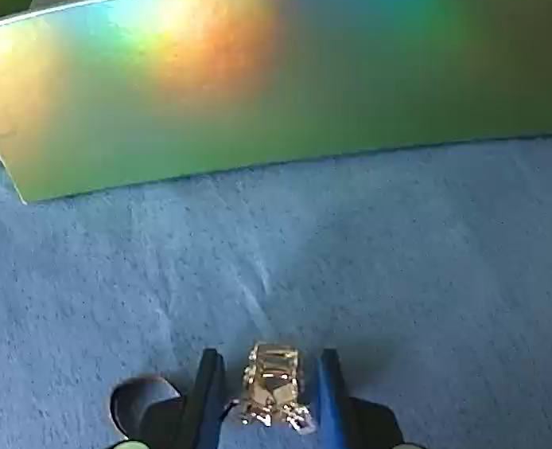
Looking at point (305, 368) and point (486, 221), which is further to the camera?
point (486, 221)

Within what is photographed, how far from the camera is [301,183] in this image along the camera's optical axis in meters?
0.17

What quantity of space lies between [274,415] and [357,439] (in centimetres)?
3.6

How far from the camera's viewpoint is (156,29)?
4.71 inches

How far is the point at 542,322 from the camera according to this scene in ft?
0.46

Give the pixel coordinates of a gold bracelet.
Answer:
(273, 388)

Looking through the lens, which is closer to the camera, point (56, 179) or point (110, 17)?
point (110, 17)

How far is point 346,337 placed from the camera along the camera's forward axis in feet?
0.45

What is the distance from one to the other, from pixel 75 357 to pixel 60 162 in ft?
0.21

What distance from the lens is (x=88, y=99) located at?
0.13 meters

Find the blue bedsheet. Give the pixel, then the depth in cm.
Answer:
(108, 292), 14.5 cm

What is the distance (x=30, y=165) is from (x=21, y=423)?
82 mm

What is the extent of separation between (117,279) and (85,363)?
0.03 meters

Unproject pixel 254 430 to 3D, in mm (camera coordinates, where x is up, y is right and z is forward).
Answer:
(-54, -6, 121)

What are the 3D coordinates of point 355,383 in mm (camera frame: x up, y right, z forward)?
(-44, 22, 130)

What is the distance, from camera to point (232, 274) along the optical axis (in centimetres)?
15.0

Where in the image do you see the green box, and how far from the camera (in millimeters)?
[307, 85], 147 millimeters

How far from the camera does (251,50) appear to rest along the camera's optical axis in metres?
0.13

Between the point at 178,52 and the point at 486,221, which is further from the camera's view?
the point at 486,221

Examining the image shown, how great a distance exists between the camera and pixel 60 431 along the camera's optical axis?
11.7 cm
